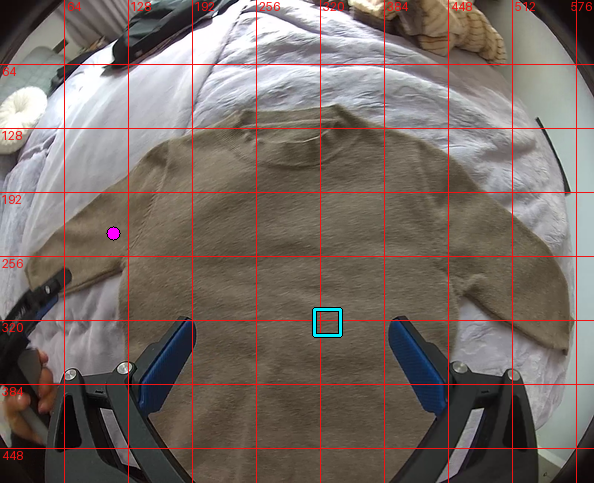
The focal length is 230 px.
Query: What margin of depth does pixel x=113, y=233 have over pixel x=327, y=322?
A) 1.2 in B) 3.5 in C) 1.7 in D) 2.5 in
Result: C)
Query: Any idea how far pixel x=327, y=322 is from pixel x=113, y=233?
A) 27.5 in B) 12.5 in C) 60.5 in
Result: B)
